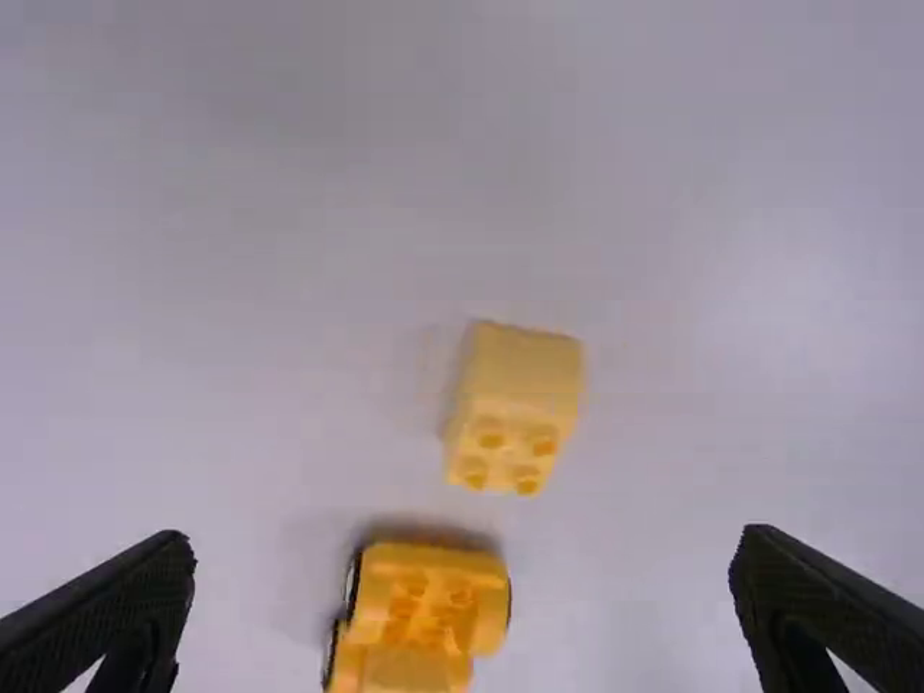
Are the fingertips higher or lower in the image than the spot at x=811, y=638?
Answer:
Higher
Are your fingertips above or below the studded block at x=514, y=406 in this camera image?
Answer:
Below
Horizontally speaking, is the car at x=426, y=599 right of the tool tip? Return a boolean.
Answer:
False
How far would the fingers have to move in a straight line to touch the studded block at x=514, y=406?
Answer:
67 millimeters
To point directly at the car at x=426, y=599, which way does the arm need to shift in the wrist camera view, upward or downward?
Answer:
Down
